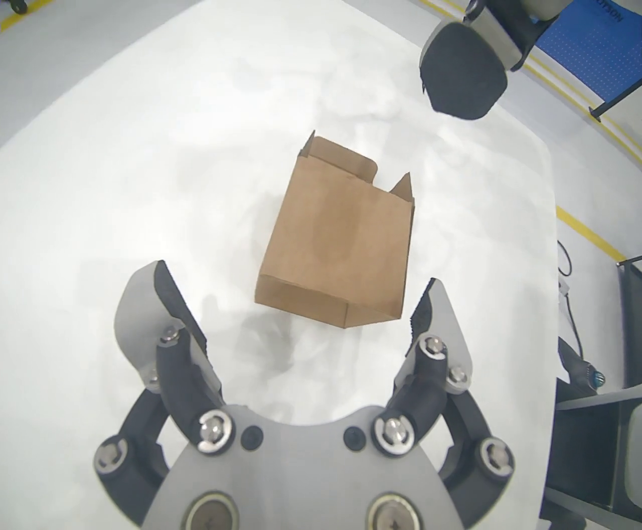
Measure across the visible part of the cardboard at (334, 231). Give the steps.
Real size ≈ 8.0 cm
Edge pixels: (278, 215), (407, 253)
Apparent size = √((407 - 278)² + (253 - 215)²) = 134 px
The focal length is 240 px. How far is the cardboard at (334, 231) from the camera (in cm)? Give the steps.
Distance = focal length · real size / apparent size = 240 · 8.0 / 134 = 14.3 cm
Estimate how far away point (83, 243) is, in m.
0.17
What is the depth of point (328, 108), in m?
0.28
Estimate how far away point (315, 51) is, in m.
0.31
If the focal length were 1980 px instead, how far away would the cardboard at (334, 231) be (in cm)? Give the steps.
Distance = focal length · real size / apparent size = 1980 · 8.0 / 134 = 118.2 cm
